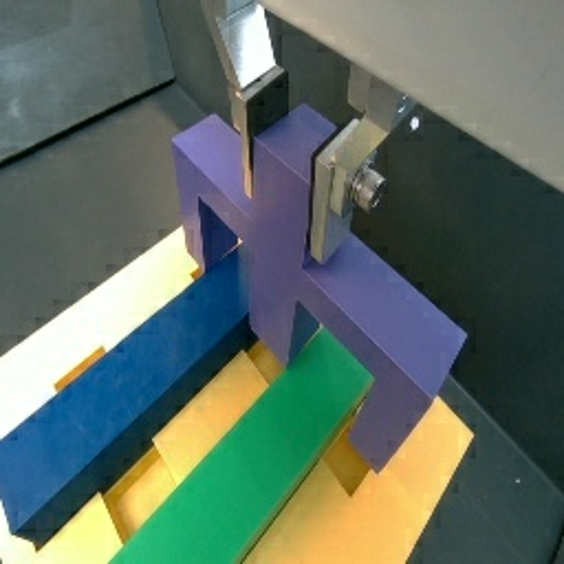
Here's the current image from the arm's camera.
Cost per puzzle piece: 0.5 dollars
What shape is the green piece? A long rectangular bar
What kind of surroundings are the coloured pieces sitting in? They sit on a light wooden base inside an enclosure with dark grey walls.
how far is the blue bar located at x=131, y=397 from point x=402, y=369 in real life Close to 0.140 metres.
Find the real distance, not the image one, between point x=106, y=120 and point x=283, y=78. Estimated: 0.377 metres.
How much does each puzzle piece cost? Each puzzle piece costs 0.5 dollars.
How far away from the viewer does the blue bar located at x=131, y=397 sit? Looks like 0.184 metres.
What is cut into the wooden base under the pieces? Rectangular recesses
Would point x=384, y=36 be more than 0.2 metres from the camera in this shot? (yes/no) no
